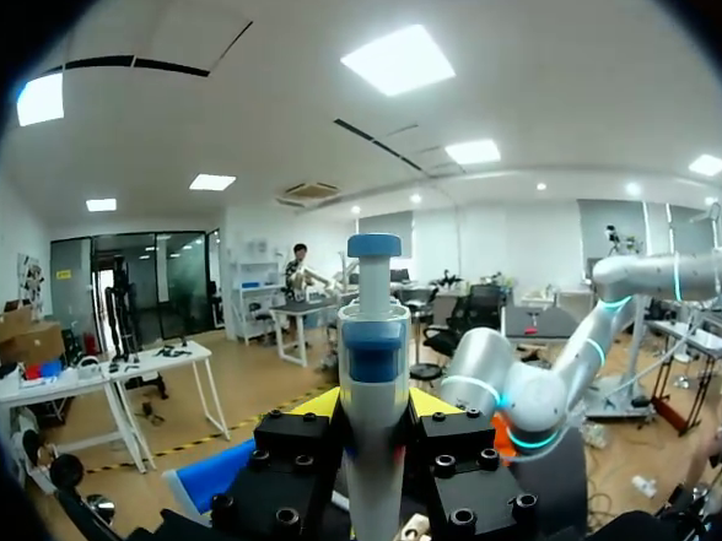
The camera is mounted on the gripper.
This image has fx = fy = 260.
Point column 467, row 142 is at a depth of 254 cm.
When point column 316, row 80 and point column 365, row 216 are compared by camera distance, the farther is point column 365, row 216.
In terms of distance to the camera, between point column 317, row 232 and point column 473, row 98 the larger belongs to point column 317, row 232.
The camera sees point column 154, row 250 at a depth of 426 cm.
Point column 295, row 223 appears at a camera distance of 564 cm.
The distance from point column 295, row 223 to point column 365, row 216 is 178 cm.
